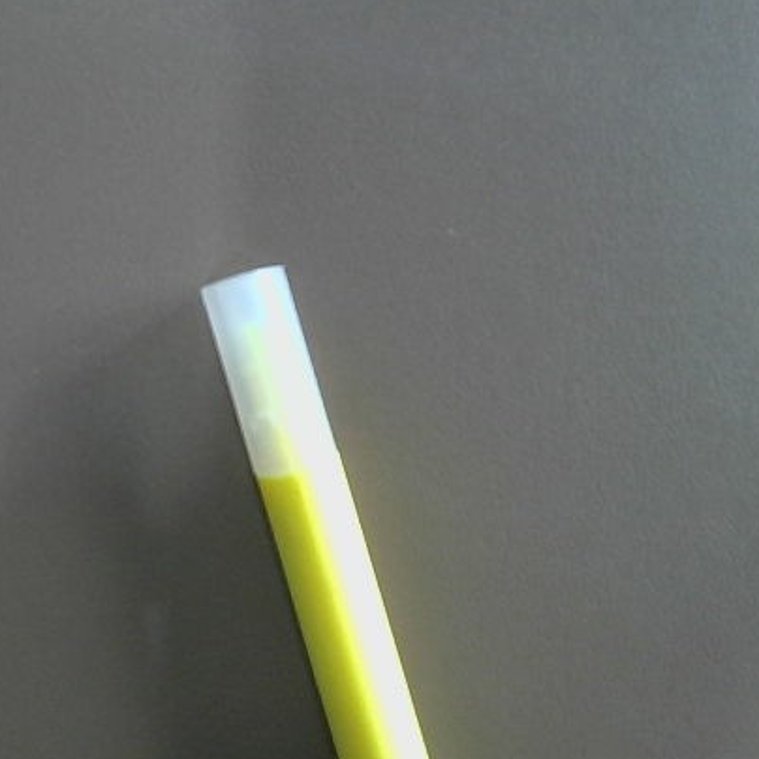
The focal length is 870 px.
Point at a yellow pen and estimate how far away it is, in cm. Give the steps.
Position in the image: (248, 305)
Opposite edges: (279, 555), (360, 531)
Span in the image = sqrt((360 - 279)**2 + (555 - 531)**2) = 84 px
True span ~ 1.5 cm
Depth = focal length * true span / span in the image = 870 * 1.5 / 84 = 15.5 cm
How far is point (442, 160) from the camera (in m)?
0.163
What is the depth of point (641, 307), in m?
0.164
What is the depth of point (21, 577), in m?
0.163
